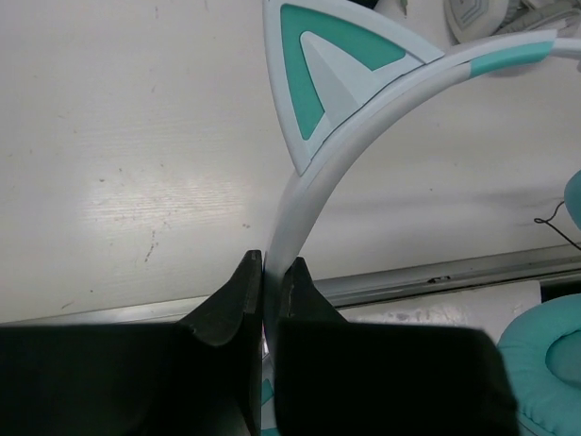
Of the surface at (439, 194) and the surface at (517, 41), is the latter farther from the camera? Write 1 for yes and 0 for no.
0
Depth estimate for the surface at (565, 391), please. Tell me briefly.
Maybe 144 mm.
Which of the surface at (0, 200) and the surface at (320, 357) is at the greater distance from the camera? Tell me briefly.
Looks like the surface at (0, 200).
